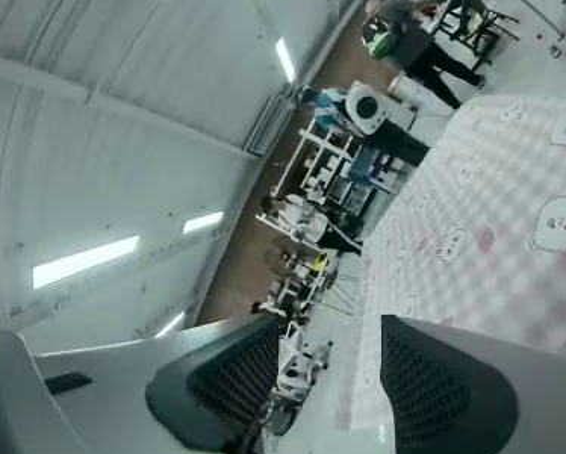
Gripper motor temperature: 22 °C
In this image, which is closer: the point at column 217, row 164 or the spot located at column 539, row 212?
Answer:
The spot located at column 539, row 212
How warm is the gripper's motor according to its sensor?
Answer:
22 °C
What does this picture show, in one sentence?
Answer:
It's a sideways-tilted view from a robot's gripper of a workshop-like room, with several people and equipment in the background and a pink checked cover with cartoon animals in front.
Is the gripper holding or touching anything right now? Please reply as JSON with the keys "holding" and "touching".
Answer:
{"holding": null, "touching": null}
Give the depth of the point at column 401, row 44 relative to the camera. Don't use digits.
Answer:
One hundred fifty-six centimetres
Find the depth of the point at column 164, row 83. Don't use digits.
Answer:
Two hundred six centimetres
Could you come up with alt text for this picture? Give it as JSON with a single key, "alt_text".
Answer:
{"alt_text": "Tilted view past two dark gripper fingers of a large room with people standing, bright ceiling lights and a pink and white checked surface with cartoon animals"}
